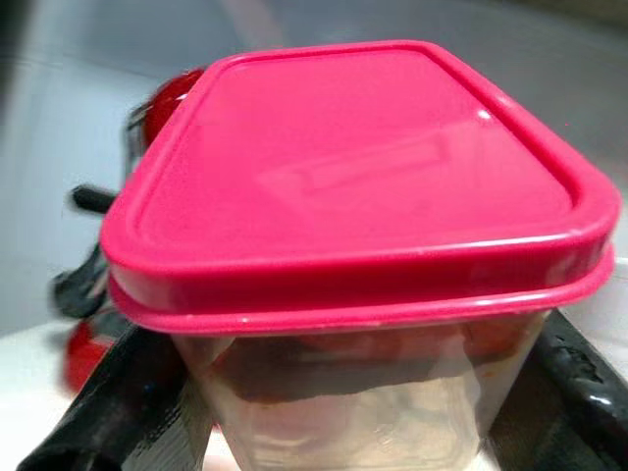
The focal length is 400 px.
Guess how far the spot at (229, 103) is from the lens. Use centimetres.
8.2 centimetres
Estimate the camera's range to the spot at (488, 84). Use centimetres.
7.6 centimetres
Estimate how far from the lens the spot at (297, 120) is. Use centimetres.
7.5 centimetres
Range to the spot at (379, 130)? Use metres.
0.070 metres
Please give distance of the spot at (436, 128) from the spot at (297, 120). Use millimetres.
25 millimetres
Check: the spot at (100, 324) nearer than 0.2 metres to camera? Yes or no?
no
